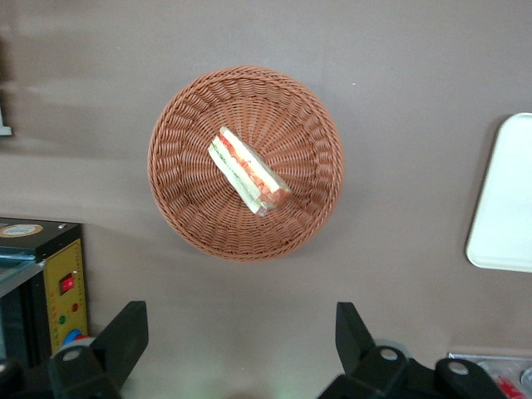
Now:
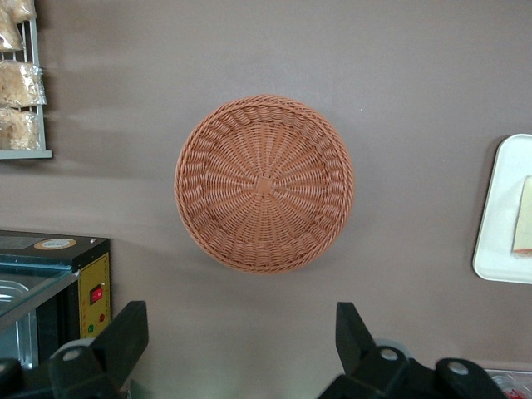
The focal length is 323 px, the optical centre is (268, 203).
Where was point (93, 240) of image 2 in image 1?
[62, 226]
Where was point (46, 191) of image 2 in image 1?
[7, 172]
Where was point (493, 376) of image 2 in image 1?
[480, 362]
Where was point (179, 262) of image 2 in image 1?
[158, 248]
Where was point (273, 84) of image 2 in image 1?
[257, 54]
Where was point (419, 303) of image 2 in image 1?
[409, 291]
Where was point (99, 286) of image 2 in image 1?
[70, 275]
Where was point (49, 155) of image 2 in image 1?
[8, 132]
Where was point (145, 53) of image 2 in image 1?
[112, 16]
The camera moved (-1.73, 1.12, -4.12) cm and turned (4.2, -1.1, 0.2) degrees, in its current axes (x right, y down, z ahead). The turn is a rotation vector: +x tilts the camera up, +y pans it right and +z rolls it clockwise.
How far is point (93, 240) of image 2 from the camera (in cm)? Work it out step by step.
In image 1: (62, 226)
Lens distortion: small
Corrected for the turn = (62, 226) rotated by (-4.2, 1.1, -0.2) degrees = (69, 250)
Parallax in x = 69 − 93 = -24 px
Pixels from centre = 69 − 268 = -199 px
Depth = (focal length × move right − pixels from centre × move ahead) ÷ parallax = (323 × (-1.73) − (-199) × (-4.12)) ÷ (-24) = (-558.79 − 819.88) ÷ (-24) = -1378.67 ÷ (-24) = 57.4 cm
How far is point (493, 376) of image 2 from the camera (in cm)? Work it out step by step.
In image 1: (480, 362)
Lens distortion: small
Corrected for the turn = (480, 362) rotated by (-4.2, 1.1, -0.2) degrees = (498, 394)
Parallax in y = 394 − 376 = 18 px
Pixels from centre = 394 − 203 = 191 px
Depth = (focal length × move down − pixels from centre × move ahead) ÷ parallax = (323 × 1.12 − 191 × (-4.12)) ÷ 18 = (361.76 − (-786.92)) ÷ 18 = 1148.68 ÷ 18 = 63.8 cm
